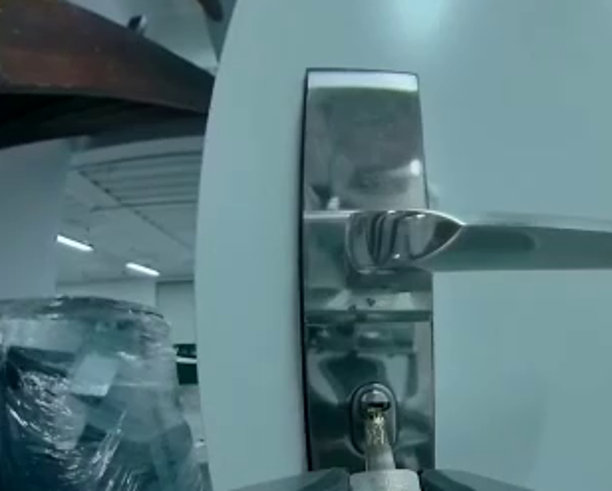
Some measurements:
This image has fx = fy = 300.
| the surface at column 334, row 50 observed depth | 18.6 cm. |
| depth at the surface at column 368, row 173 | 15.6 cm. |
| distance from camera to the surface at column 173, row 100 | 115.6 cm. |
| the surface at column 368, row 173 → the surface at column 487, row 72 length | 12.0 cm. |
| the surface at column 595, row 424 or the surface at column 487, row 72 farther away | The surface at column 487, row 72. |
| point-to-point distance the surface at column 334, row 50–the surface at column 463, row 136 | 9.6 cm. |
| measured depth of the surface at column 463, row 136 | 16.3 cm. |
